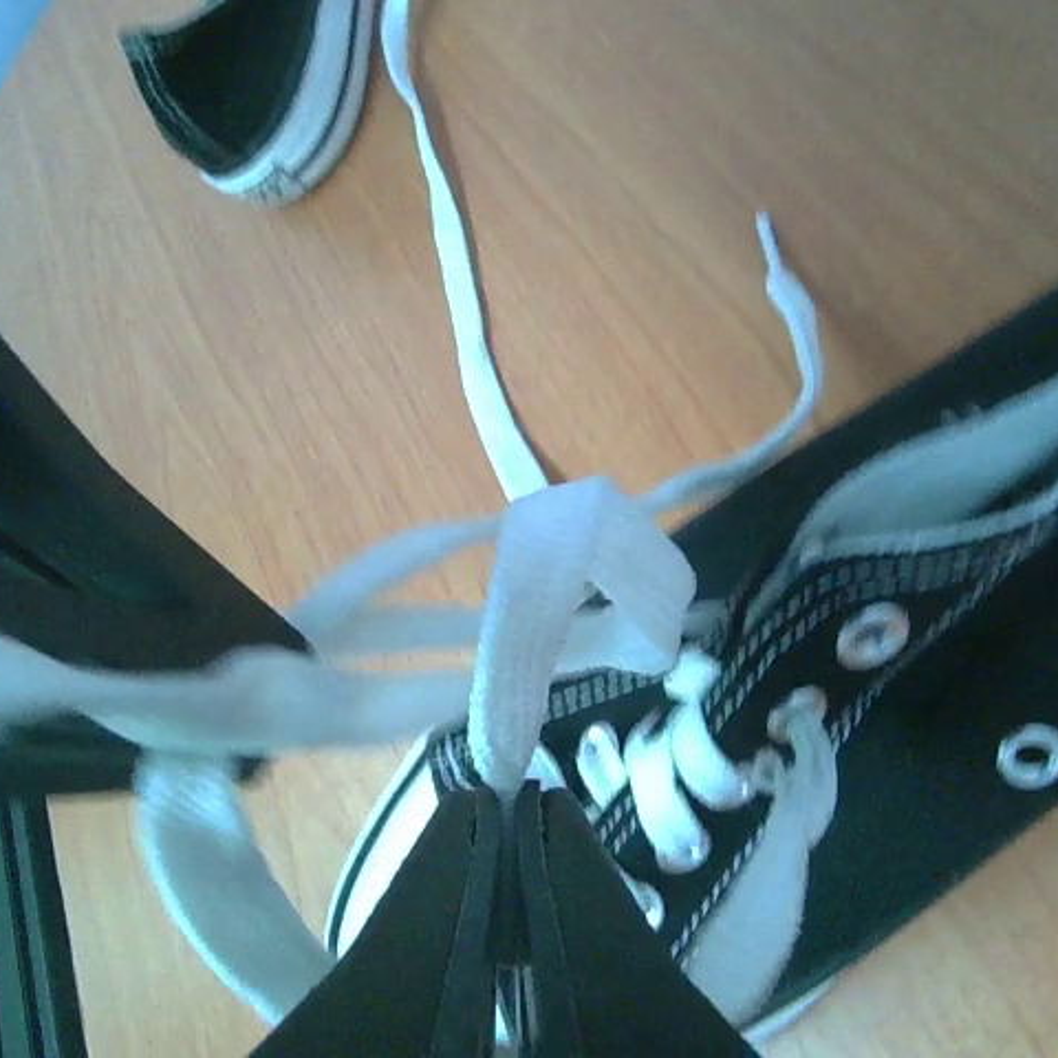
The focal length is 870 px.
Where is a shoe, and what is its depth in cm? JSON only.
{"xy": [254, 87], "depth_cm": 27.9}
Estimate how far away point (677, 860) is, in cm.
13.4
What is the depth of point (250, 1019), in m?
0.251
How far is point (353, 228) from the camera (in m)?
0.295
